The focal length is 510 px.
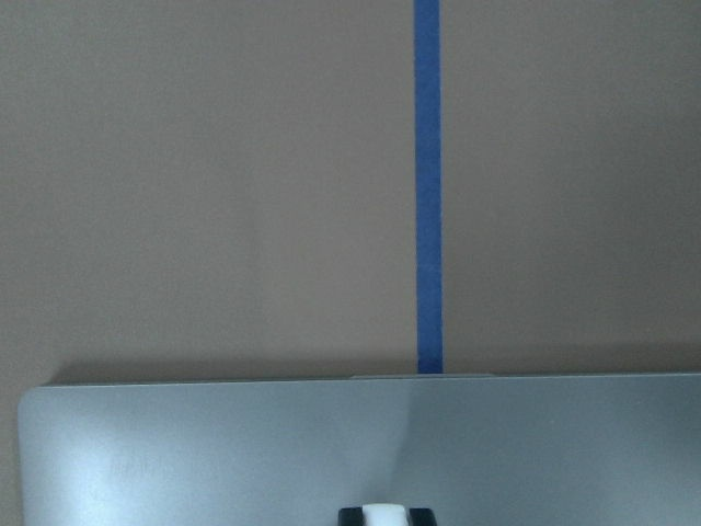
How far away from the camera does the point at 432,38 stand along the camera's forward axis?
0.19m

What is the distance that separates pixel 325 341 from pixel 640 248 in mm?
124

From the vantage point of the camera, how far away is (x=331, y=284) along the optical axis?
193 millimetres

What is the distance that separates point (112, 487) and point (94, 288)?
0.242 ft

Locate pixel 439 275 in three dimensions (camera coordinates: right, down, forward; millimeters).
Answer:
(34, 4, 193)

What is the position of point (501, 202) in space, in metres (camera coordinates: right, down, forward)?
(0.056, -0.024, 0.192)

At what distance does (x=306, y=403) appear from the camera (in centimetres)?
18.7

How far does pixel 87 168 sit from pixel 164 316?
63mm

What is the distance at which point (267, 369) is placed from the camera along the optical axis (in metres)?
0.19

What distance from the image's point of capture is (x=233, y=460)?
0.19 meters

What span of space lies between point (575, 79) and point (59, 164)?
0.644 ft

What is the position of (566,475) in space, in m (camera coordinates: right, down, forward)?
(0.079, 0.076, 0.186)

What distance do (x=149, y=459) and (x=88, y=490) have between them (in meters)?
0.03

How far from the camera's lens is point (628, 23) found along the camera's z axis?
0.19 m

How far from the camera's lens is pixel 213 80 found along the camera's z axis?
19.0 cm

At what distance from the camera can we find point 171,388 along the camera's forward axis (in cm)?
18.7

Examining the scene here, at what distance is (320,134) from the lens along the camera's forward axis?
7.52 inches

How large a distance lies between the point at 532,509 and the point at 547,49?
16.9 cm
